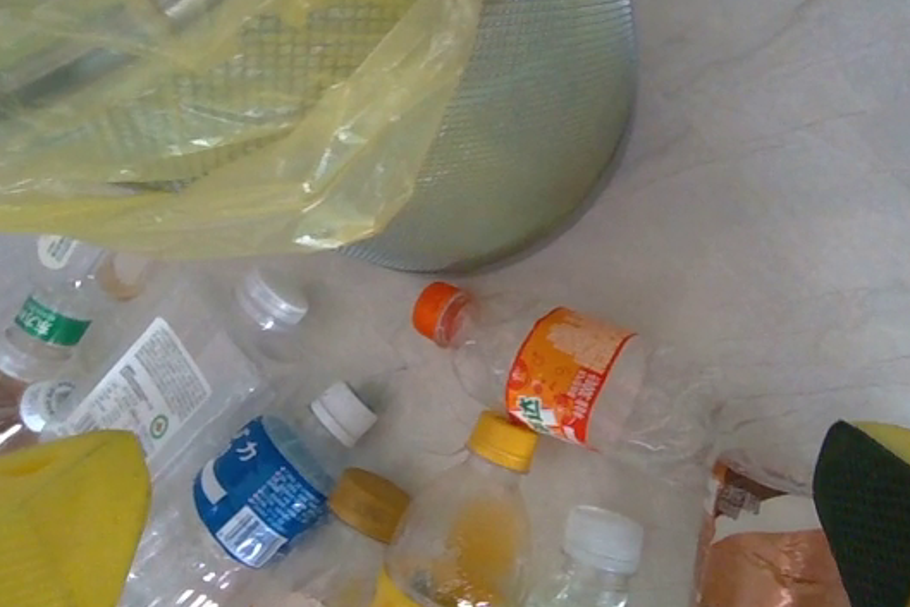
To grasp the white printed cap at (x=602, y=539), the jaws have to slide right.
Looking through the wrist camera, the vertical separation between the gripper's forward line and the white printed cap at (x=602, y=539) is 18 centimeters down.
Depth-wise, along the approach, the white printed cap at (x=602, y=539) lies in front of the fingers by 12 centimeters.
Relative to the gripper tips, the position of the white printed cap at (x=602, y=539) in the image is lower.
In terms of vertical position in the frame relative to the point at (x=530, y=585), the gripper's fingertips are further up.
